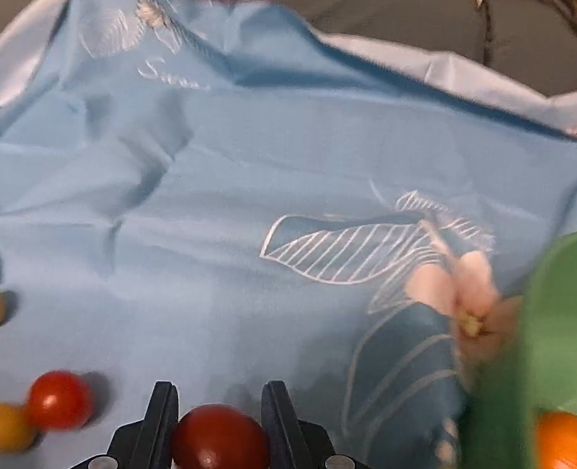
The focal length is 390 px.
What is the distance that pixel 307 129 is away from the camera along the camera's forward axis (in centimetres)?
34.8

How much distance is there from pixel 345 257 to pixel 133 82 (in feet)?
1.119

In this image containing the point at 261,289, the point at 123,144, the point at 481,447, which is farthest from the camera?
the point at 123,144

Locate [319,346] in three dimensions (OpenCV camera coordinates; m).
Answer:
(0.016, 0.054, 0.183)

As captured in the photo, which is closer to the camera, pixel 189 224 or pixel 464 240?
pixel 189 224

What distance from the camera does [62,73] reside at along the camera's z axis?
1.200 ft

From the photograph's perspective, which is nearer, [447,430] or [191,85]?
[447,430]

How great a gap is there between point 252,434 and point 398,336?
94mm

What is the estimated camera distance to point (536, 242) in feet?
0.849

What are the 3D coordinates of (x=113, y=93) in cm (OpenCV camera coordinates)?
(-18.6, -16.4, 38.2)

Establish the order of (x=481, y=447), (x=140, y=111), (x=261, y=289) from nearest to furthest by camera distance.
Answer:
(x=481, y=447) < (x=261, y=289) < (x=140, y=111)

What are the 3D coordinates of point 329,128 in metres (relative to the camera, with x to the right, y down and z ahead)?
(0.040, -0.099, 0.353)

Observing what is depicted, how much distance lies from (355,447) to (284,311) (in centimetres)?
7.7

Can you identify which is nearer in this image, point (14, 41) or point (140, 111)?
point (140, 111)

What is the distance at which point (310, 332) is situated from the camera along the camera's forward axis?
0.618 feet

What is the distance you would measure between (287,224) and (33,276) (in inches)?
6.31

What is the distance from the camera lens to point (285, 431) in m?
0.089

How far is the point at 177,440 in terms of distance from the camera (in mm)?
95

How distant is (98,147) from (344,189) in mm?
185

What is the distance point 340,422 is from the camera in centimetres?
15.8

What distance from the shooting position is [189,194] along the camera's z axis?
0.820ft

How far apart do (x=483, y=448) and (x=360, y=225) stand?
13.2 centimetres

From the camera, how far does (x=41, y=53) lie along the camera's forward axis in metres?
0.407
